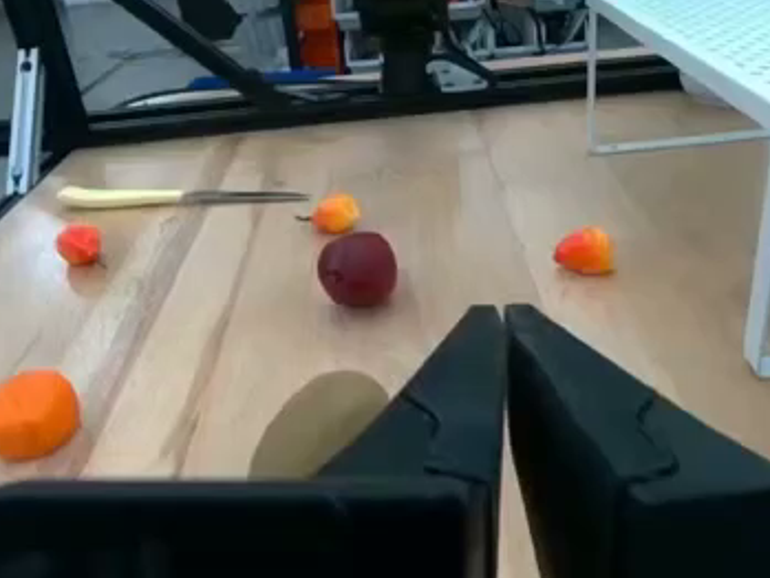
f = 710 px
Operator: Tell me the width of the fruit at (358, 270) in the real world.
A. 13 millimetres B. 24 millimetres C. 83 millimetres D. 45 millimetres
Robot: D
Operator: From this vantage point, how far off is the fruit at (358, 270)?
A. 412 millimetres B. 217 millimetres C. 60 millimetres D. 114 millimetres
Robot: A
